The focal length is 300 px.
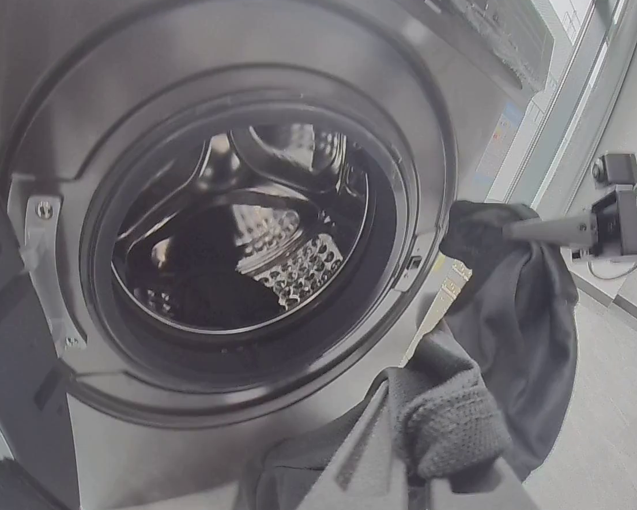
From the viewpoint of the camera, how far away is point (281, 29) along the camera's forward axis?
6.65 inches

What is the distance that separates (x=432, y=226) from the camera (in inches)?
14.62

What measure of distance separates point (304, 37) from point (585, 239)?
26.0cm

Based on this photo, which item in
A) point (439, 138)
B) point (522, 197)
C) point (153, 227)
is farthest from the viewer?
point (522, 197)

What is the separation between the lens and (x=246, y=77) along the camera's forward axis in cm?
18.3

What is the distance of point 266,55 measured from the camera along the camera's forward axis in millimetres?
178

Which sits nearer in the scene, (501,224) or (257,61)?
(257,61)

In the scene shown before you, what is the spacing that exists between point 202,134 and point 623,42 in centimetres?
261.0

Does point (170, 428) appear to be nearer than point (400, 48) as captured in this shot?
No

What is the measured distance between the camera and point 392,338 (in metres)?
0.478

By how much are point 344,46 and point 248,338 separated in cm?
36.3

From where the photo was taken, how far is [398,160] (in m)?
0.279

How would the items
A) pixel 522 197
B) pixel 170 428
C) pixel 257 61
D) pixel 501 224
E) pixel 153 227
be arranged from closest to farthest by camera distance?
pixel 257 61 < pixel 501 224 < pixel 170 428 < pixel 153 227 < pixel 522 197

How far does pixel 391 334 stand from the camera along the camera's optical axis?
1.537ft

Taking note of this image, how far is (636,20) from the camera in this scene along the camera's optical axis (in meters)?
0.894

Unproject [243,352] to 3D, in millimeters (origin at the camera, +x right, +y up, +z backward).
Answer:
(-100, -125, -395)

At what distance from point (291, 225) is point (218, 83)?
490 mm

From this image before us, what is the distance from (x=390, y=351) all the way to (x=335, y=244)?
9.65 inches

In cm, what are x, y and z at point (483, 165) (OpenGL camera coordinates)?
(21.3, 11.8, -34.1)

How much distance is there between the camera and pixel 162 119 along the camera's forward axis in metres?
0.176

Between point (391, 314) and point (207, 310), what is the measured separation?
286mm

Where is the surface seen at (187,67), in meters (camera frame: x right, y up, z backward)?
(-0.087, 0.109, -0.164)

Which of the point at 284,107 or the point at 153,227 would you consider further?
the point at 153,227
